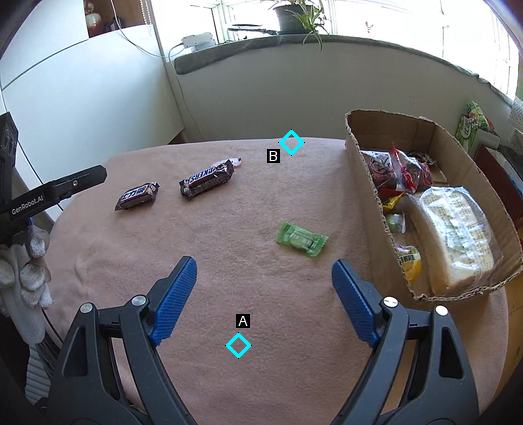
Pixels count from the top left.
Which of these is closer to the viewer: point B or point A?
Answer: point A
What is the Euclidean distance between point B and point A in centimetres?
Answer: 28.8 cm
